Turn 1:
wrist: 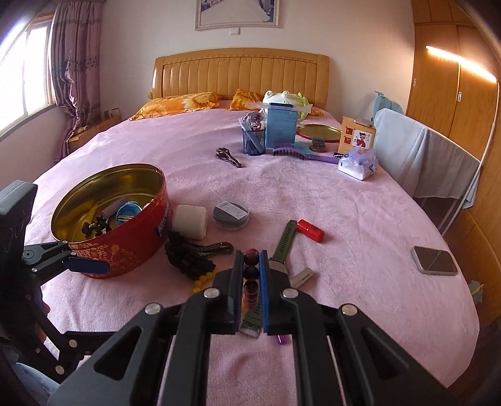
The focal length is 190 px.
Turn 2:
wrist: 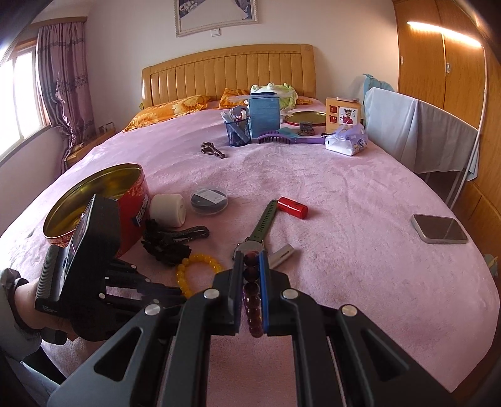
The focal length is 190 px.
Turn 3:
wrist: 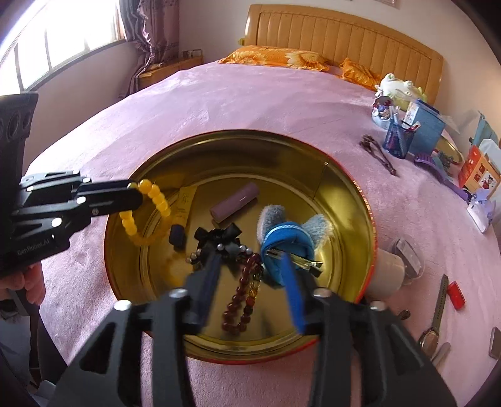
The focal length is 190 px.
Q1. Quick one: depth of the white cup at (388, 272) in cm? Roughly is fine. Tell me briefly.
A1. 16 cm.

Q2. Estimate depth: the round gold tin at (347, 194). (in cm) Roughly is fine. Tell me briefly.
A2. About 21 cm.

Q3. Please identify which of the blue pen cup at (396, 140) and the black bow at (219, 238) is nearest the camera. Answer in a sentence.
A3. The black bow is nearer.

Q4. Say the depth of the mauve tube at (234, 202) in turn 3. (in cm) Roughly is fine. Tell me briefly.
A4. 25 cm.

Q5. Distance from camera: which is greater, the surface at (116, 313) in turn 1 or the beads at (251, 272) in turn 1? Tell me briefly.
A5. The surface at (116, 313) in turn 1, I'd say.

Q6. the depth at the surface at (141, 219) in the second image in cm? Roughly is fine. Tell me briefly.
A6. Close to 30 cm.

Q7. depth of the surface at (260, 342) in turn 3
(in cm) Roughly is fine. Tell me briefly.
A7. Maybe 16 cm.

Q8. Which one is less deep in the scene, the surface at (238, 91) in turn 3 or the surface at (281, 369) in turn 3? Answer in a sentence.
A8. The nearer one is the surface at (281, 369) in turn 3.

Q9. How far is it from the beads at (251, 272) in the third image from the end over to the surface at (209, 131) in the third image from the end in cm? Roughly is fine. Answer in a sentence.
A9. The distance is about 86 cm.

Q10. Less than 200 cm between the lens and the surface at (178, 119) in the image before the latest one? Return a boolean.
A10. True

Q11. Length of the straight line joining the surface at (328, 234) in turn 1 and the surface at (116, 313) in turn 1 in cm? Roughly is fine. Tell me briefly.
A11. Looks like 39 cm.

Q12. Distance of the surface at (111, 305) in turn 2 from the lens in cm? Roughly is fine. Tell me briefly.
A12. Looks like 12 cm.

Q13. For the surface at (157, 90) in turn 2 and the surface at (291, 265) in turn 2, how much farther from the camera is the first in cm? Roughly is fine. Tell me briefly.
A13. Roughly 131 cm farther from the camera.

